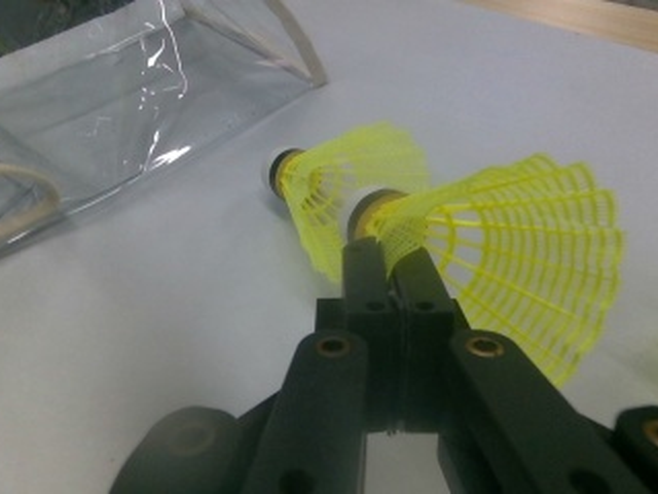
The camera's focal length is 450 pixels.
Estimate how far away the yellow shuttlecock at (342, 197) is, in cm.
18.8
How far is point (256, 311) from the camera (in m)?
0.189
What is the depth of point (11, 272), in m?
0.225
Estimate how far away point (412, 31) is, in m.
0.332
